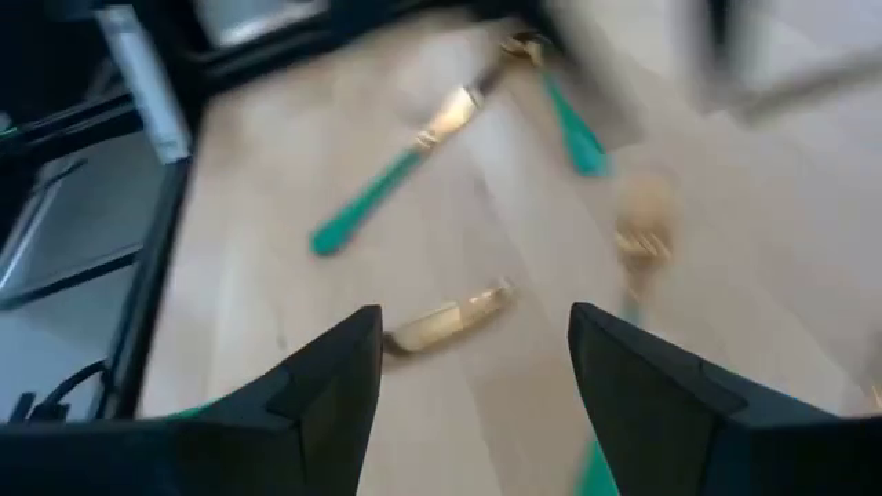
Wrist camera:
how far is the knife at (x=448, y=320) away from the gripper tips
Round it. Spell it out. -> five inches
